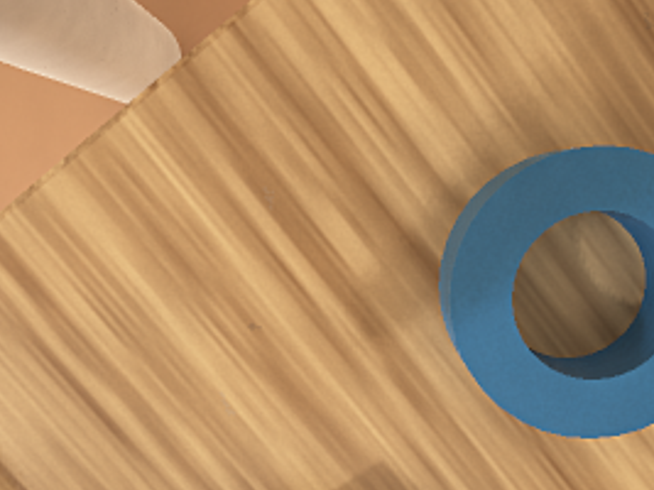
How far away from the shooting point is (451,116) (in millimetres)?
165

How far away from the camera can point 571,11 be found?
162 millimetres

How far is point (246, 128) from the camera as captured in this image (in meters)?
0.166

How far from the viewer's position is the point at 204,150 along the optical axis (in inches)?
6.56

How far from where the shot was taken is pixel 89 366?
0.171m

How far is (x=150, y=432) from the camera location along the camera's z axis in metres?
0.172

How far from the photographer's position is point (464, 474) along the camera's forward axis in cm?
17.0

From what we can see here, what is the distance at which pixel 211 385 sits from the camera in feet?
0.560

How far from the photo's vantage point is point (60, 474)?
0.173 m
